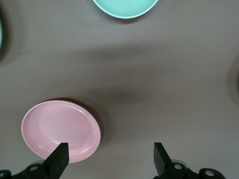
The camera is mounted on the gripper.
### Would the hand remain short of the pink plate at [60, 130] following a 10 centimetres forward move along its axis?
Yes.

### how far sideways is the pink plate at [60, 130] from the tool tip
Left 15.6 centimetres.

